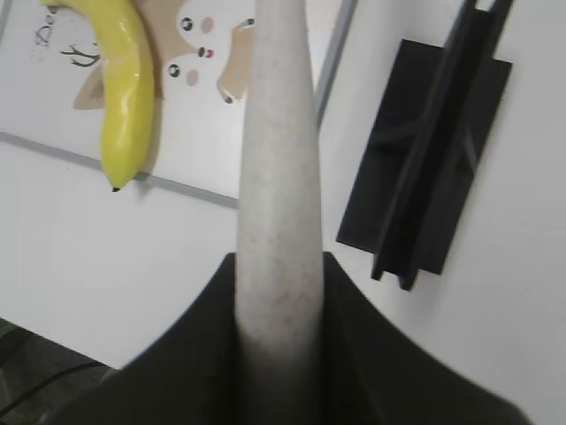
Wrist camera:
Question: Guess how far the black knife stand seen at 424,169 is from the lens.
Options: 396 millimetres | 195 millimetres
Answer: 195 millimetres

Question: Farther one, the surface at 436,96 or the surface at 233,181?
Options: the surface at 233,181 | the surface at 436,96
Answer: the surface at 233,181

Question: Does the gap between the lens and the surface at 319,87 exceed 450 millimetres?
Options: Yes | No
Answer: No

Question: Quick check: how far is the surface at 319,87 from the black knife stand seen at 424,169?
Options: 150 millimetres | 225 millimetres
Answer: 150 millimetres

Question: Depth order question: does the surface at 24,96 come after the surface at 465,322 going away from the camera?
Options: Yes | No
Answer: Yes

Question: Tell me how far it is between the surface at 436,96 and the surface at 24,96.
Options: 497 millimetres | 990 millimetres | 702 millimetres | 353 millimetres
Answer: 353 millimetres

